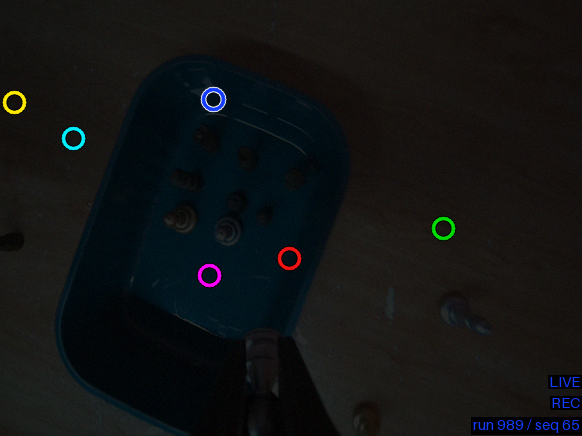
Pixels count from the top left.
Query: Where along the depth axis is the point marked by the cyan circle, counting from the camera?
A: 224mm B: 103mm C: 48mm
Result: A: 224mm
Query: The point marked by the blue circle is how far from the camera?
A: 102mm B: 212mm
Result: B: 212mm
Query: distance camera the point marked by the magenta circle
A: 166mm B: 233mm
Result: B: 233mm
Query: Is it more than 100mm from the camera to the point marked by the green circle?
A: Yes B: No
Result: A: Yes
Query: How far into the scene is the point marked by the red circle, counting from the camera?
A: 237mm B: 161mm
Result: A: 237mm
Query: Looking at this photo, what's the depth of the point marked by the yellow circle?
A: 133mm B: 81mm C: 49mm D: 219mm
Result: D: 219mm
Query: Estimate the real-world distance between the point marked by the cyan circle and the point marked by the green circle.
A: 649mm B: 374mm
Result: B: 374mm
